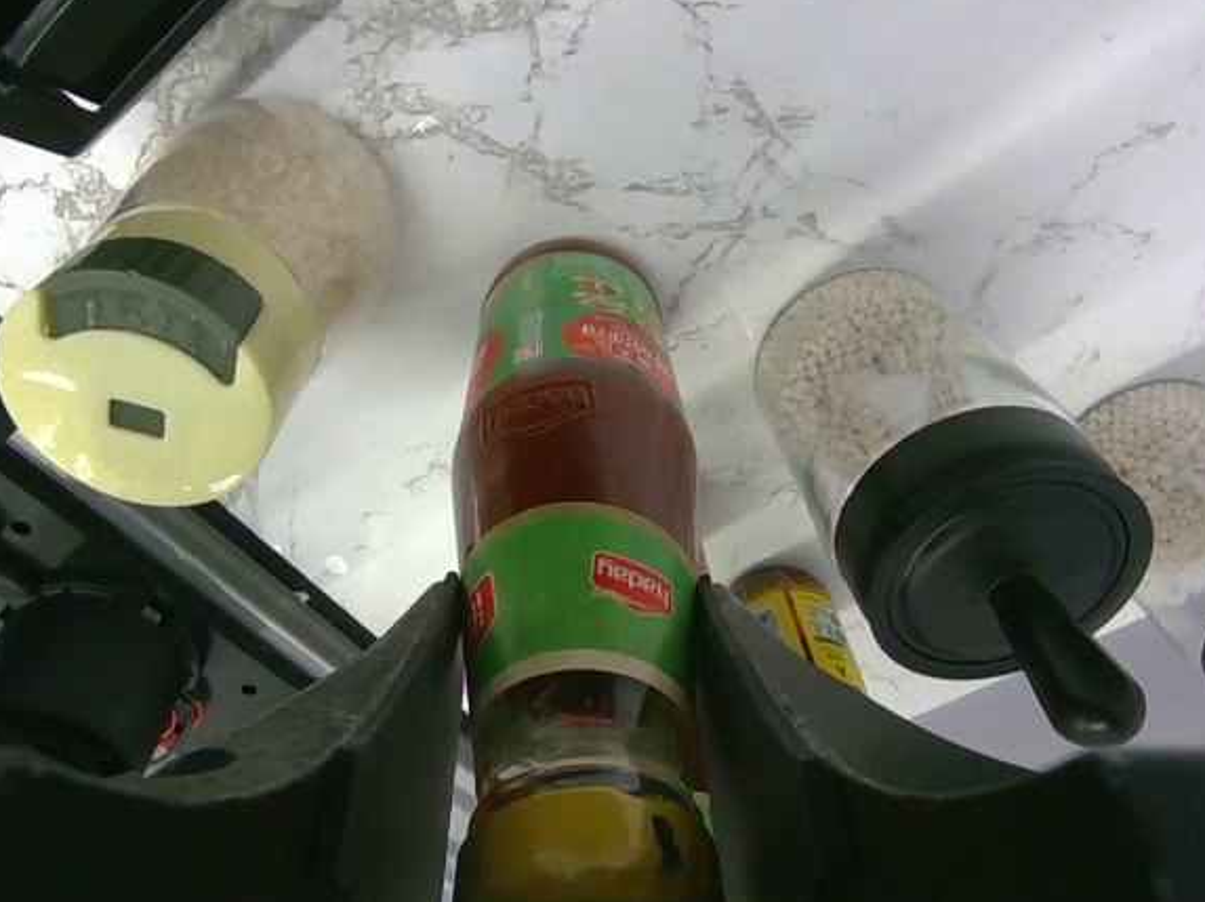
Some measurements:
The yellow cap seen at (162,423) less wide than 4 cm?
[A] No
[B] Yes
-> [A]
